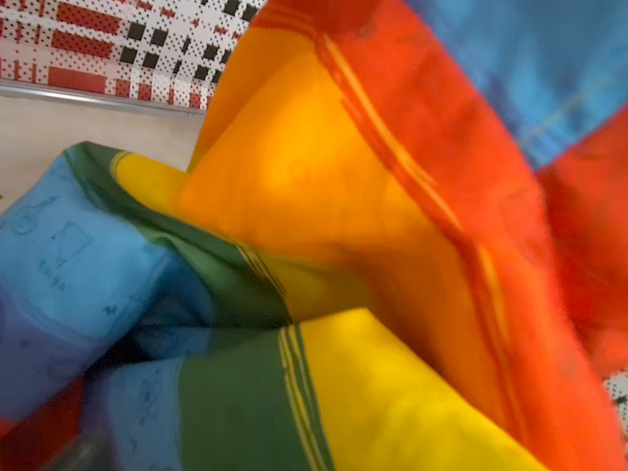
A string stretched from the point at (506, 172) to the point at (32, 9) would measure 50.4 centimetres.
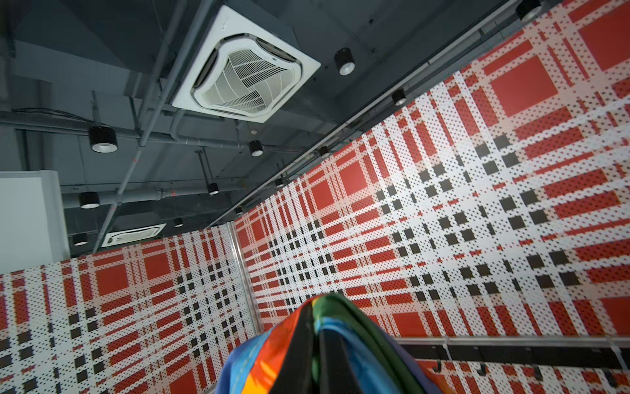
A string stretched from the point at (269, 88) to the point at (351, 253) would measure 184.7 centimetres.
